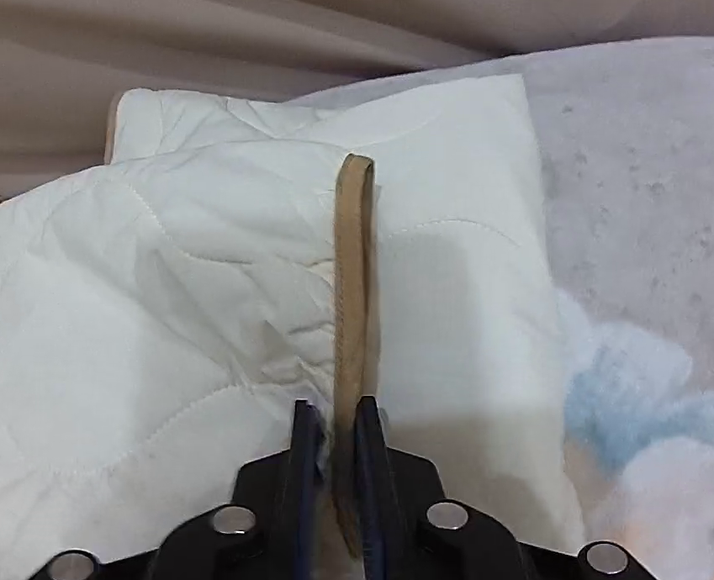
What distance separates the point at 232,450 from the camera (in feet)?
0.436

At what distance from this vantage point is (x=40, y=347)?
0.161 m

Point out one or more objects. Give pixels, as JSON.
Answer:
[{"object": "cream jacket", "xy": [28, 347]}]

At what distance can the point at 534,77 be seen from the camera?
247 mm

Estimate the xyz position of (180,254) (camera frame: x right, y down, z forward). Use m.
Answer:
(-0.056, -0.011, 0.158)

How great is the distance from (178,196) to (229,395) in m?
0.070

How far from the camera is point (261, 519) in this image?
0.259 feet

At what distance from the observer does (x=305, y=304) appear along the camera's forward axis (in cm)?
14.7

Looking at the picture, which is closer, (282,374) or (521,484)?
(521,484)

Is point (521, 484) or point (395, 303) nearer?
point (521, 484)

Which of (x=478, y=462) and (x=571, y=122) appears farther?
(x=571, y=122)

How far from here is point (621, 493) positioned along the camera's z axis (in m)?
0.139

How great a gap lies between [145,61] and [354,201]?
7.80 inches

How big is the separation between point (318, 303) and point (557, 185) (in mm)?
125

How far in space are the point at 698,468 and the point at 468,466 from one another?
3.33 inches

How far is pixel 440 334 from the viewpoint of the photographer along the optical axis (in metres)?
0.139

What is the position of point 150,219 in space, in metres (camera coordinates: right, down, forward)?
(-0.069, -0.024, 0.164)

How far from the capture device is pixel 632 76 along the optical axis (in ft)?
0.765
